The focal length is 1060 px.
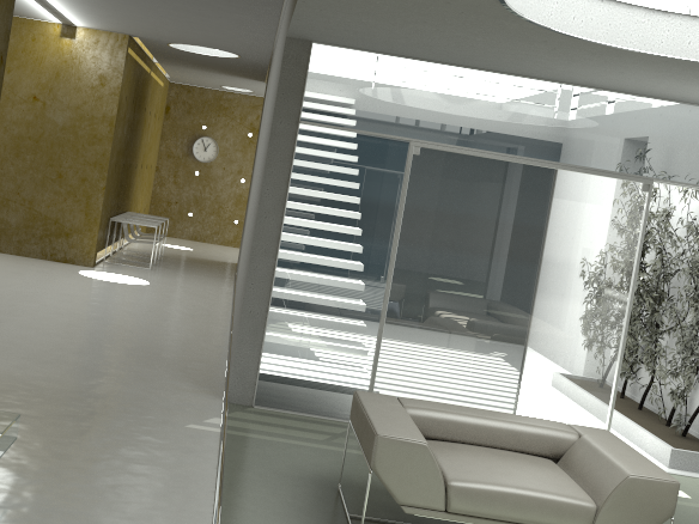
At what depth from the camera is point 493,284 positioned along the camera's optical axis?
7868 millimetres

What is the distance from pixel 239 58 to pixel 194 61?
1880 mm

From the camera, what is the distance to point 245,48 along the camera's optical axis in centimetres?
1399

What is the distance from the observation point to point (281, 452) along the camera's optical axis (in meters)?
6.67

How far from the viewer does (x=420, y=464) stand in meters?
5.12

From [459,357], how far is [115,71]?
8.39 m

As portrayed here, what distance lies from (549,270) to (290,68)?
7.86ft

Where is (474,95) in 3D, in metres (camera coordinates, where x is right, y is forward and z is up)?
(0.90, 7.77, 1.22)

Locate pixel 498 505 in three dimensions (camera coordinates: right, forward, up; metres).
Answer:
(0.70, 5.16, -1.15)

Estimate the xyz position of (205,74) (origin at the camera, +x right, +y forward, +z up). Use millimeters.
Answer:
(-2639, 19189, 3434)

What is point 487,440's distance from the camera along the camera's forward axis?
5.91 meters

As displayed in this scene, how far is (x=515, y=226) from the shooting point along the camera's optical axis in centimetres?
785

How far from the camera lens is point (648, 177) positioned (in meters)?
7.89

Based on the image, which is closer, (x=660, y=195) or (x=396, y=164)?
(x=396, y=164)

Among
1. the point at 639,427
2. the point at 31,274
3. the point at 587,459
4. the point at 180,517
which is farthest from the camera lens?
the point at 31,274

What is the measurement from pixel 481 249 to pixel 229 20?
16.6 feet

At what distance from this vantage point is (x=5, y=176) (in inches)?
567

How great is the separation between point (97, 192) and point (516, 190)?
8235mm

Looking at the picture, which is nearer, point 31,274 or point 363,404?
point 363,404

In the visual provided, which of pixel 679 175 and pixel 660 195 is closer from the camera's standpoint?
pixel 679 175

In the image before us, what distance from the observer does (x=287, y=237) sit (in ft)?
25.4

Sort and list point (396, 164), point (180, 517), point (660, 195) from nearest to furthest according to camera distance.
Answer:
1. point (180, 517)
2. point (396, 164)
3. point (660, 195)

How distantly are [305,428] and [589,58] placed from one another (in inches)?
122
